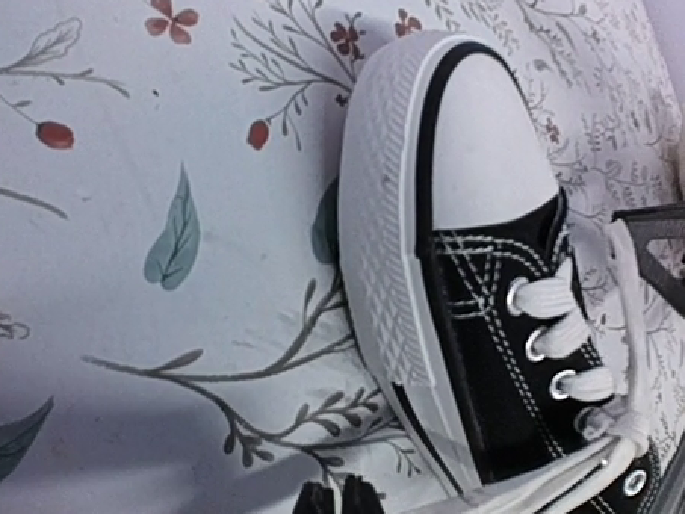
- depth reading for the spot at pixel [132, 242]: 0.099 meters
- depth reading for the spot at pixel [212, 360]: 0.106 meters
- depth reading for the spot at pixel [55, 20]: 0.092 meters
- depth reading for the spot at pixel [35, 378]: 0.082 meters
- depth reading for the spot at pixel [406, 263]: 0.115 meters
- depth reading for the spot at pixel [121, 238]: 0.097 meters
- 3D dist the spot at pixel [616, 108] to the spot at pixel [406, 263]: 0.298 meters
